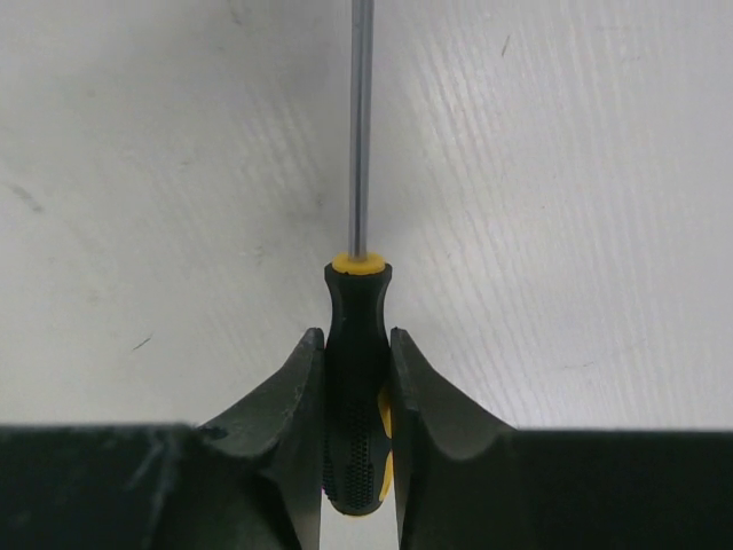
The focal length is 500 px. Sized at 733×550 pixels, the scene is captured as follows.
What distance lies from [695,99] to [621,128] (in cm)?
2.6

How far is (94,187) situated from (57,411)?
11.3 cm

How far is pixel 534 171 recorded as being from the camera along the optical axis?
0.180 metres

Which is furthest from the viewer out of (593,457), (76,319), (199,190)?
(76,319)

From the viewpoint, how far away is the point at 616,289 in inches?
7.84

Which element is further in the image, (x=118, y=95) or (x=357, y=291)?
(x=118, y=95)

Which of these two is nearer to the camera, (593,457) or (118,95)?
(593,457)

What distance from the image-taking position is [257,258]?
0.636ft

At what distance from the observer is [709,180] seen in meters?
0.181

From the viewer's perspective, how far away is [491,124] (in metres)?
0.173

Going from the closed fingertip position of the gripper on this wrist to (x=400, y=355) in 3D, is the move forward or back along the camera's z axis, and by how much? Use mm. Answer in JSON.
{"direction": "back", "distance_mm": 32}

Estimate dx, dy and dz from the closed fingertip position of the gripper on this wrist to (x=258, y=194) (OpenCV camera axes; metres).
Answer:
(-0.038, -0.049, 0.035)

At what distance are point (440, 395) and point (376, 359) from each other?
44 millimetres

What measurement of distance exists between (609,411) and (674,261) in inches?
2.94

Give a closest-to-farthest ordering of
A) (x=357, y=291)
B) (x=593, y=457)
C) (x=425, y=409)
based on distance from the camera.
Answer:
(x=593, y=457)
(x=425, y=409)
(x=357, y=291)

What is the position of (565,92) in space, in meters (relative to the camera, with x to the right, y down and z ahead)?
(0.068, -0.062, 0.169)

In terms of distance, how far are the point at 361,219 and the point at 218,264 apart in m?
0.061

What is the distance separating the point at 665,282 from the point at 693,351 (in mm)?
38

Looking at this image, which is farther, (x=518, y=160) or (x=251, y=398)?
(x=518, y=160)

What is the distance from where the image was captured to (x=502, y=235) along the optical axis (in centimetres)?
19.0

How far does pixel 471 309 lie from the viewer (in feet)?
0.666

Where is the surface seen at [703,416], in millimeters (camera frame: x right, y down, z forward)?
(155, 65, 225)

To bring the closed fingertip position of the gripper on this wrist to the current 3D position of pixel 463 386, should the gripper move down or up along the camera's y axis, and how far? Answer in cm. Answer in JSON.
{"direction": "down", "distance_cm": 3.0}

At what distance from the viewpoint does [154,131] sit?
17.5 cm

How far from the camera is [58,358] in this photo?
0.701 ft

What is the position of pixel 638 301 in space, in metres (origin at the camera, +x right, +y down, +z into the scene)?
(0.111, 0.011, 0.201)

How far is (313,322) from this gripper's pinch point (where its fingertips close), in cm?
6.0
